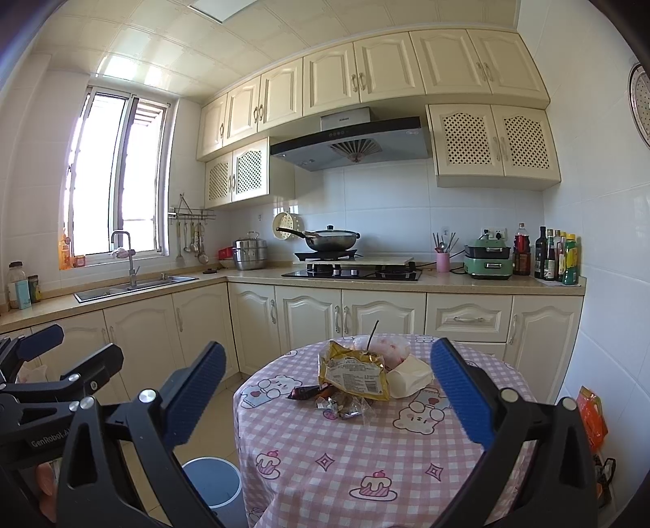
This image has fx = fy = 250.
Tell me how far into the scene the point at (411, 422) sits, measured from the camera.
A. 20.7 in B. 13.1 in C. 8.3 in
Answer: B.
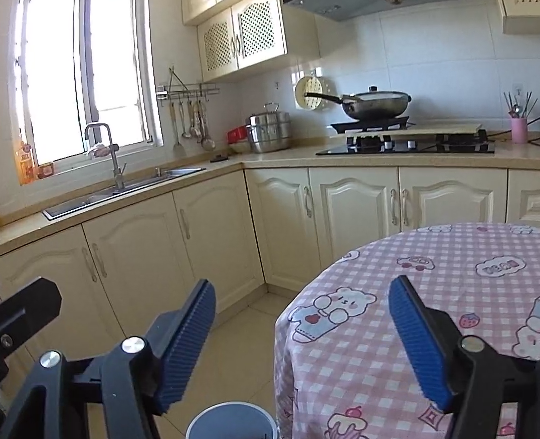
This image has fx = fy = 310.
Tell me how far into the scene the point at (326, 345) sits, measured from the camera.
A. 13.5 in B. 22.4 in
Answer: A.
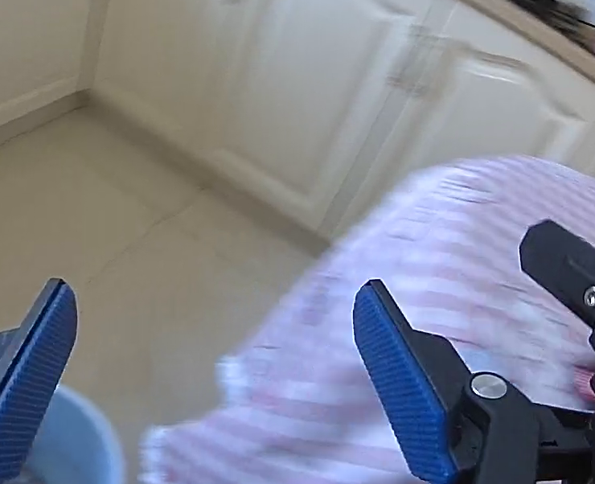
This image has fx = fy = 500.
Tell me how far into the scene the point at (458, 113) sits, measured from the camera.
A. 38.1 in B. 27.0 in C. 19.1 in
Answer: A.
